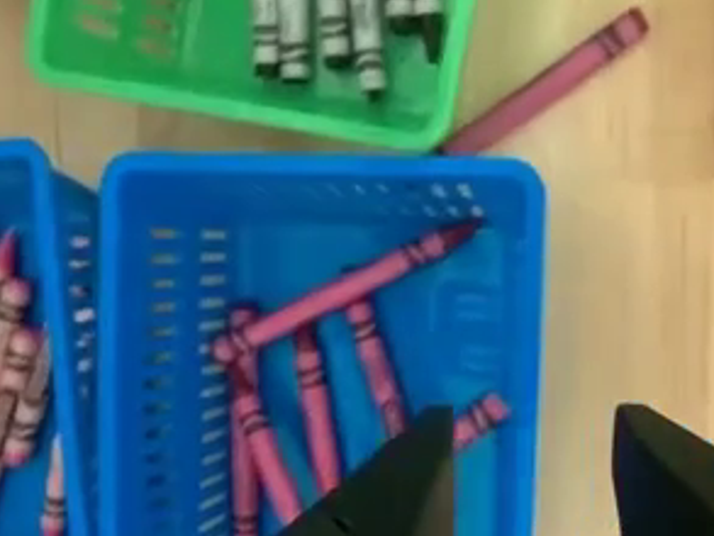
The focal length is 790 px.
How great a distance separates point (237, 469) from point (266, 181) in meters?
0.099

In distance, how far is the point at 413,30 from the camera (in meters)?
0.239

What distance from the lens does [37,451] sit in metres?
0.282

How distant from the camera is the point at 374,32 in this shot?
23.8 centimetres

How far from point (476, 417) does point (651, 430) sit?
141 millimetres

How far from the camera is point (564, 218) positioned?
9.21 inches

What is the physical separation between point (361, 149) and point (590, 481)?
12.5cm

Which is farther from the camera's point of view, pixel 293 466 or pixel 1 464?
pixel 1 464

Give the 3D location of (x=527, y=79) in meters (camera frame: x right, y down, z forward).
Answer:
(0.052, -0.057, 0.236)

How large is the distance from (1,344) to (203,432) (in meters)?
0.080

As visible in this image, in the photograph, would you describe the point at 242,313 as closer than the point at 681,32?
No

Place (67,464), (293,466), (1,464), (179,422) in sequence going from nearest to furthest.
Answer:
(67,464), (179,422), (293,466), (1,464)

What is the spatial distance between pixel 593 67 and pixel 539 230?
73mm

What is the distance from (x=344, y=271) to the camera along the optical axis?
0.810 ft

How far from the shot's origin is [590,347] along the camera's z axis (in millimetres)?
233

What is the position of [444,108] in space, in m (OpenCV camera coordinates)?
(0.021, -0.037, 0.185)

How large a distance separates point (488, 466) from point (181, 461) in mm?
91

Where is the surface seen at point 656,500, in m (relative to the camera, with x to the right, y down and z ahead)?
(0.034, 0.026, 0.084)

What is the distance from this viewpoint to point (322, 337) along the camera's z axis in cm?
25.3

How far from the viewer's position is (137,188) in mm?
213

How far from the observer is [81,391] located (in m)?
0.221

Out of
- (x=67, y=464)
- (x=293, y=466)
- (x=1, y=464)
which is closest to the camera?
(x=67, y=464)

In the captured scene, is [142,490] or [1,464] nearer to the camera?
[142,490]
